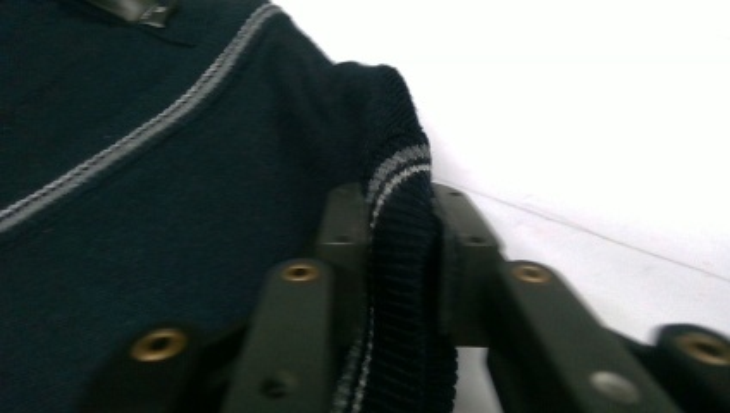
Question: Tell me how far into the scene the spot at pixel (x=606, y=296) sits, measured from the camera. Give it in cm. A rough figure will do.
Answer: 10 cm.

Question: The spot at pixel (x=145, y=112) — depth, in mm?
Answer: 140 mm.

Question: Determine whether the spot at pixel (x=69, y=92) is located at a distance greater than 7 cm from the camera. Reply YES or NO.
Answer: YES.

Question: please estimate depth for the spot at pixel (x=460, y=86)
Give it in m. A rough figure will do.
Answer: 0.14 m.

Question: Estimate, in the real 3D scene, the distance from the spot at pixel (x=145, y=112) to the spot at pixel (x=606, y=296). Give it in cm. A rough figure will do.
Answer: 17 cm.

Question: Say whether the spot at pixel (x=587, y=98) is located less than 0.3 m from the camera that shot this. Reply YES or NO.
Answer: YES.

